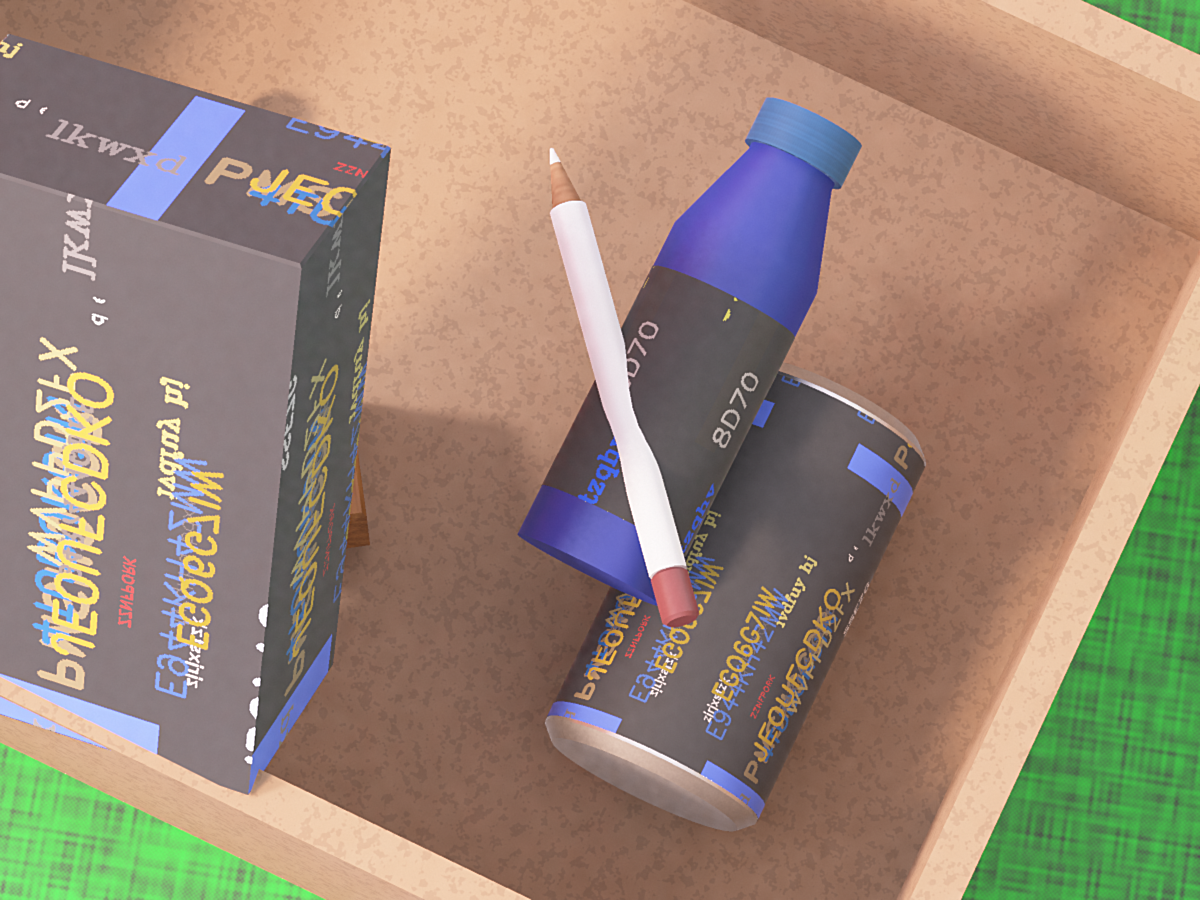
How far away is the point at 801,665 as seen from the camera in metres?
1.318

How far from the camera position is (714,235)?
129.2 centimetres

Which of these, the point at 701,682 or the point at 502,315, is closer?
the point at 701,682

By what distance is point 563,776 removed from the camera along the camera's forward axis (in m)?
1.364

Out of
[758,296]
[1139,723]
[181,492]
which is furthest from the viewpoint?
[1139,723]

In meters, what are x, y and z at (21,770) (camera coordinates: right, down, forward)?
(-0.167, 0.092, 1.363)

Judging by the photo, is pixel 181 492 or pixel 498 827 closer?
pixel 181 492

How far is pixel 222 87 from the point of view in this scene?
4.610ft

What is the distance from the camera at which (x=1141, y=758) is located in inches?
54.03

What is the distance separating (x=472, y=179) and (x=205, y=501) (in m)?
0.238

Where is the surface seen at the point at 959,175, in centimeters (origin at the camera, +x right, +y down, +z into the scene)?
(10.7, -8.2, 140.5)

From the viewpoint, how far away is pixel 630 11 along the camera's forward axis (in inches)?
55.64

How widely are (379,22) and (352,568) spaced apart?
166 mm

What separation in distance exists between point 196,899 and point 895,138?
0.305 meters

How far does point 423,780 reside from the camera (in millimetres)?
1363

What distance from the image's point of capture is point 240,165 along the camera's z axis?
1172 millimetres

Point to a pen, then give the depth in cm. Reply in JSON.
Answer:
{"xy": [619, 403], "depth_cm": 128.7}

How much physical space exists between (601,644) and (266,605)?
145 millimetres
